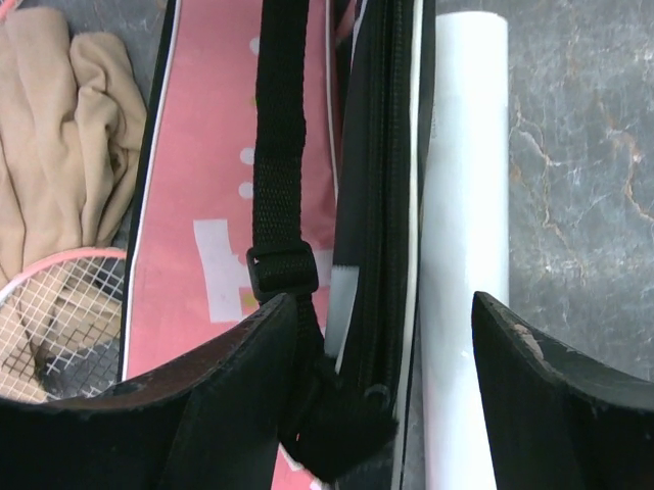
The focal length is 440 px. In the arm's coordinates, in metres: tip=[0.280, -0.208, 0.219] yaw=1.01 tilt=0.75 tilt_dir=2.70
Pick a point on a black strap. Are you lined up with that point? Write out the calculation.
Black strap: at (335, 426)
Where the gripper would land, going straight down: (383, 301)
Gap right in the image ≈ -0.011 m
Gap up in the image ≈ -0.028 m
Image right, in the arm's axes = (cos(yaw), sin(yaw)) = (cos(1.01), sin(1.01)) = (0.532, 0.847)
Image up, in the arm's axes = (-sin(yaw), cos(yaw)) = (-0.847, 0.532)
Move = gap right · image right + gap up · image up = -0.011 · (0.532, 0.847) + (-0.028) · (-0.847, 0.532) = (0.018, -0.024) m
Target = tip + move = (0.280, -0.208) + (0.018, -0.024) = (0.298, -0.232) m
Distance to move = √(0.018² + (-0.024)²) = 0.030 m
Lined up (within 0.02 m)? 0.030 ≥ 0.02, so no
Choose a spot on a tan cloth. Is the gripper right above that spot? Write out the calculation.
Tan cloth: at (43, 158)
Where the gripper would land, going straight down: (383, 301)
Gap right in the image ≈ -0.261 m
Gap up in the image ≈ 0.059 m
Image right, in the arm's axes = (cos(yaw), sin(yaw)) = (cos(1.01), sin(1.01)) = (0.532, 0.847)
Image up, in the arm's axes = (-sin(yaw), cos(yaw)) = (-0.847, 0.532)
Move = gap right · image right + gap up · image up = -0.261 · (0.532, 0.847) + 0.059 · (-0.847, 0.532) = (-0.189, -0.190) m
Target = tip + move = (0.280, -0.208) + (-0.189, -0.190) = (0.091, -0.398) m
Distance to move = √((-0.189)² + (-0.190)²) = 0.268 m
Lined up (within 0.02 m)? 0.268 ≥ 0.02, so no
